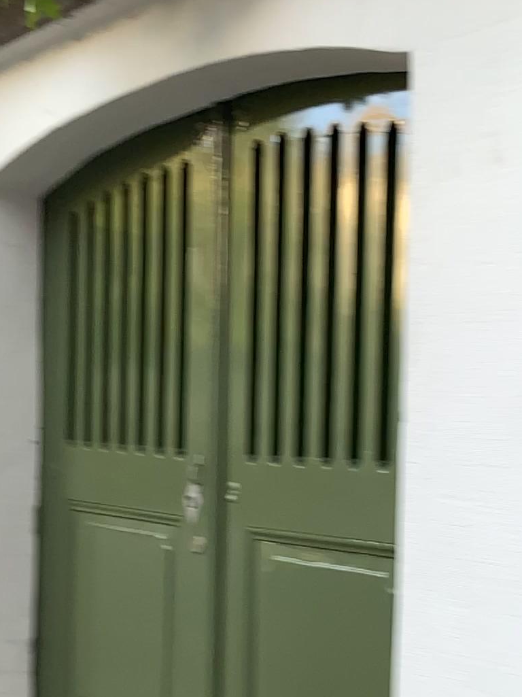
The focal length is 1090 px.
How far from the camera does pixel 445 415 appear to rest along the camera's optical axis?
1.81m

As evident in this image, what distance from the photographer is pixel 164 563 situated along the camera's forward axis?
279 centimetres

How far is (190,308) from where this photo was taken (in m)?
2.75

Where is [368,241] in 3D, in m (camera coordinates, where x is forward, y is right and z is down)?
(2.28, 0.22, -0.22)

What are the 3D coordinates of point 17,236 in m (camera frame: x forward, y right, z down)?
(3.22, -0.70, -0.32)

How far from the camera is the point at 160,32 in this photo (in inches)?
102

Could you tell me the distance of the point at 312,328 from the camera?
2.40 meters

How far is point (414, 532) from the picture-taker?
1843 mm

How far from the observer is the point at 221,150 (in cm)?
268

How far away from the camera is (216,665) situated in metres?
2.59

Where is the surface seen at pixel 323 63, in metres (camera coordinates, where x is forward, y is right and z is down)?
(2.16, 0.12, -0.55)

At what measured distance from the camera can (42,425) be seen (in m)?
3.27

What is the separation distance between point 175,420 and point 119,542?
43cm
